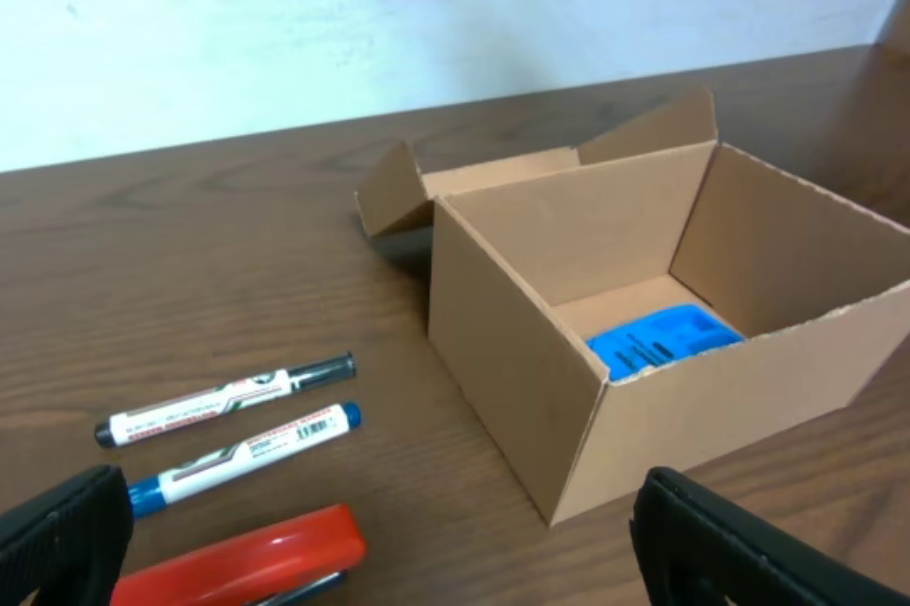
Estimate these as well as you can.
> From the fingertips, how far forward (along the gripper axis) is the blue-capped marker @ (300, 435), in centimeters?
14.6 centimeters more.
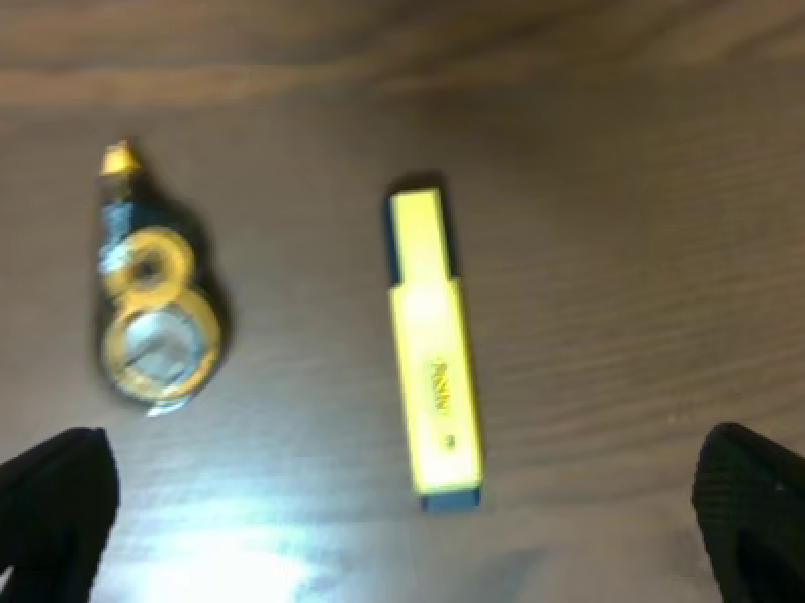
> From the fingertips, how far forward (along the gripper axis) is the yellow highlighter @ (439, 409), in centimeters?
11.9 centimeters more.
